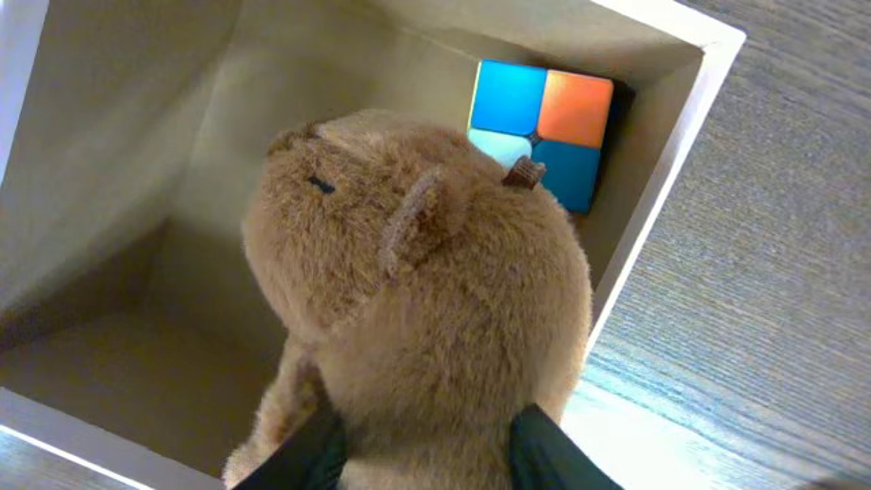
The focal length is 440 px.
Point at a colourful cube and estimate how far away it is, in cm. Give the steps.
Position in the image: (539, 108)
Edges: (470, 123), (601, 147)
Span in the image = sqrt((601 - 470)^2 + (147 - 123)^2) = 133 px
Actual span: about 4.9 cm
Distance from the camera = focal length * actual span / span in the image = 440 * 4.9 / 133 = 16.2 cm
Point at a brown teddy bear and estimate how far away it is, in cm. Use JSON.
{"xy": [418, 260], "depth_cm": 8.4}
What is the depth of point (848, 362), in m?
0.22
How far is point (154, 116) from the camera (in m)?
0.19
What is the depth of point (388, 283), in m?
0.08
